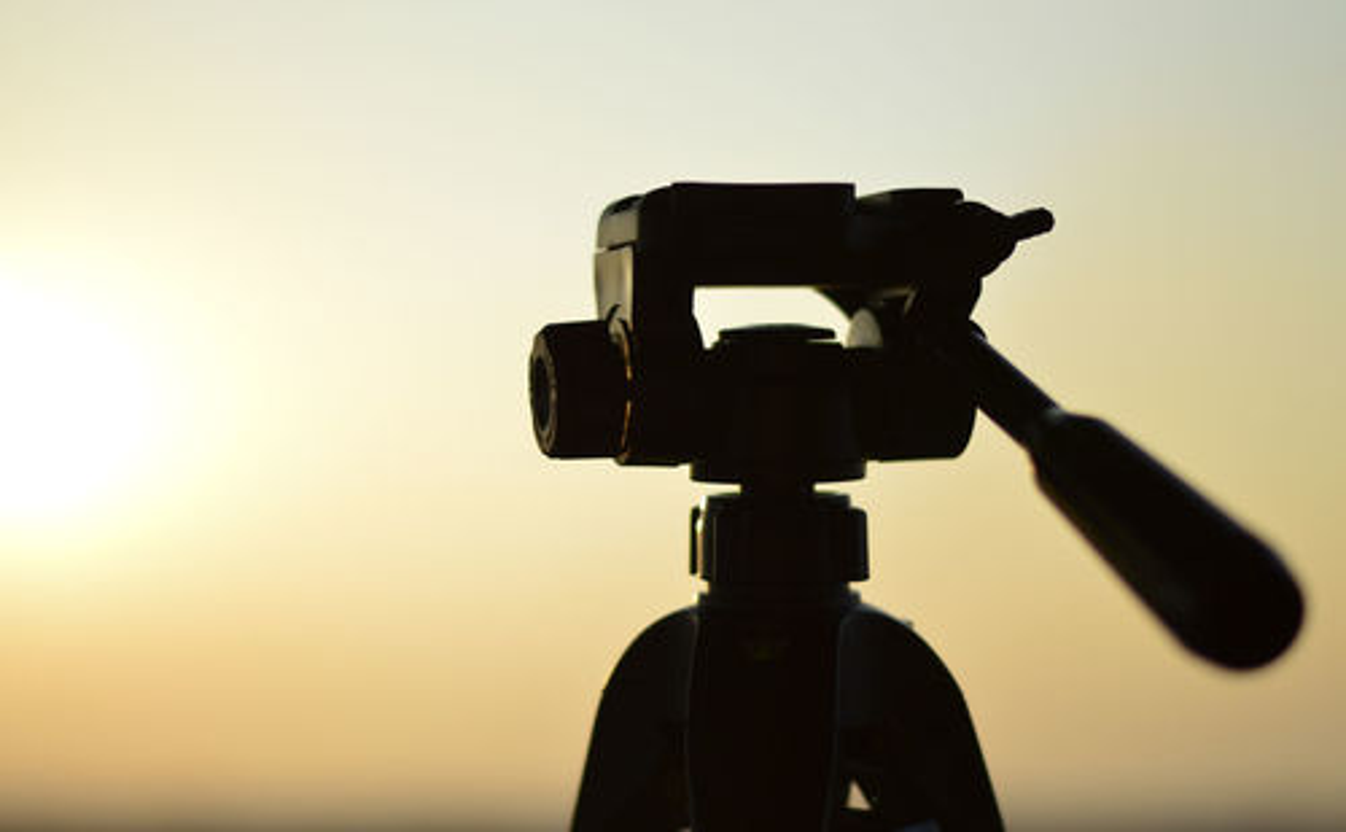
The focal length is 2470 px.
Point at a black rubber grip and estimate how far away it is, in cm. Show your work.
Position in the image: (1169, 542)
Endpoints: (1037, 421), (1285, 647)
Size in pixels = √((1285 - 1037)² + (647 - 421)²) = 336 px
Real size ≈ 7.1 cm
Distance from the camera = focal length × real size / size in pixels = 2470 × 7.1 / 336 = 52.2 cm
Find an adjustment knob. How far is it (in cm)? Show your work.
Position in the image: (577, 391)
Endpoints: (572, 324), (582, 456)
Size in pixels = √((582 - 572)² + (456 - 324)²) = 132 px
Real size ≈ 3.9 cm
Distance from the camera = focal length × real size / size in pixels = 2470 × 3.9 / 132 = 73.0 cm
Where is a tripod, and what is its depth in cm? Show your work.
Position in the image: (795, 550)
Endpoints: (725, 189), (951, 830)
Size in pixels = √((951 - 725)² + (830 - 189)²) = 680 px
Real size ≈ 20.2 cm
Distance from the camera = focal length × real size / size in pixels = 2470 × 20.2 / 680 = 73.4 cm
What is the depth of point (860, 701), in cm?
73.6
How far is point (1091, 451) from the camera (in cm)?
56.7
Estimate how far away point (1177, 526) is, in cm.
52.4
